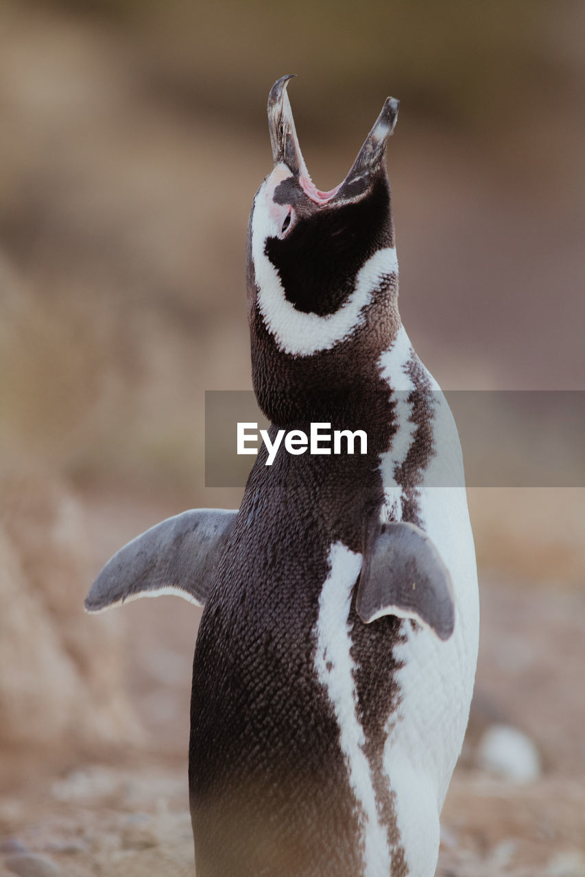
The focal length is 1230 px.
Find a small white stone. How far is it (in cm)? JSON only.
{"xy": [509, 754], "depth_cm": 129.6}
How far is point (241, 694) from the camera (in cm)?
65.6
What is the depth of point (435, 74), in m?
1.79
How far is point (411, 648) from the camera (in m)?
0.64
